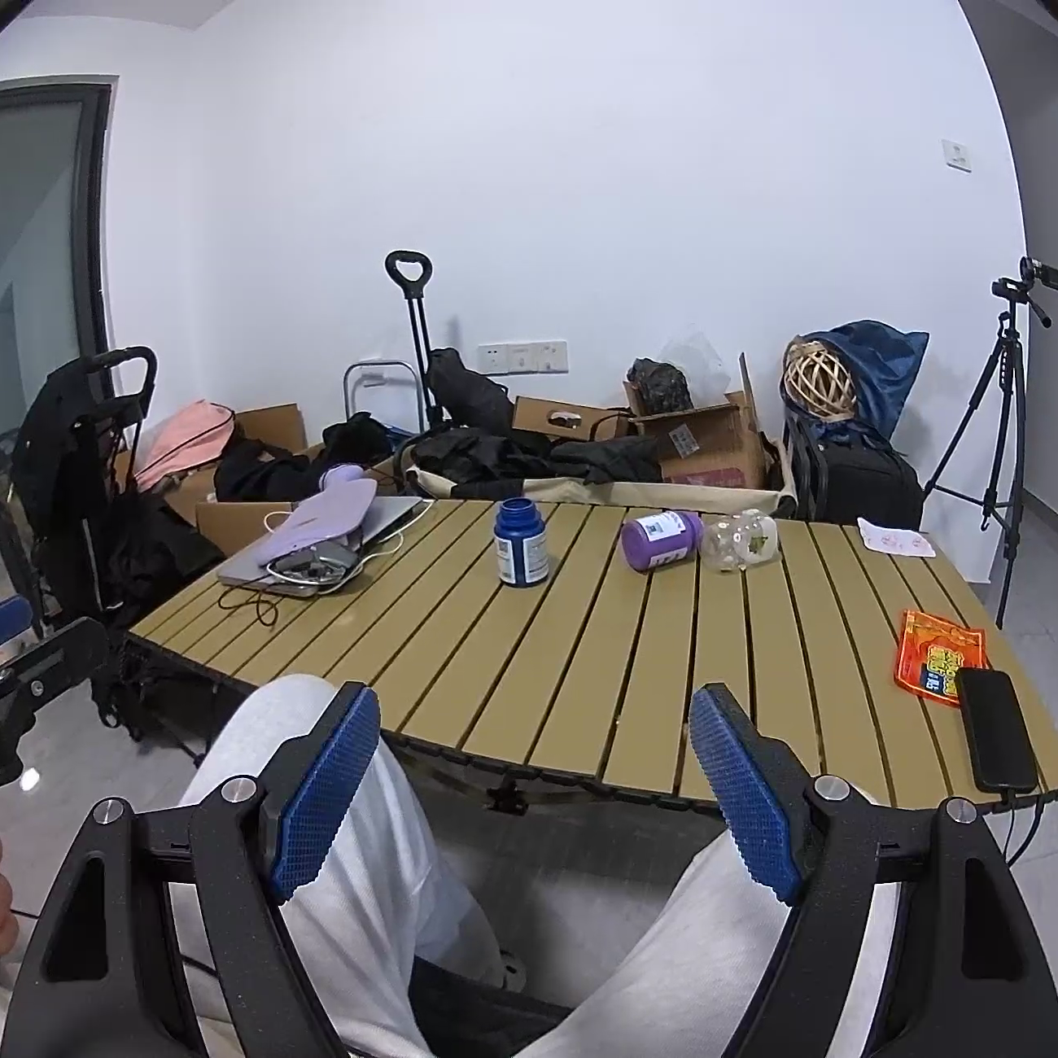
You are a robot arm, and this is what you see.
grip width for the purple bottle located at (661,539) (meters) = 0.06
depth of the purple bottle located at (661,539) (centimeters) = 59
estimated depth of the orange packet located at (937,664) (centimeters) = 38
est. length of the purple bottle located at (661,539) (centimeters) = 11
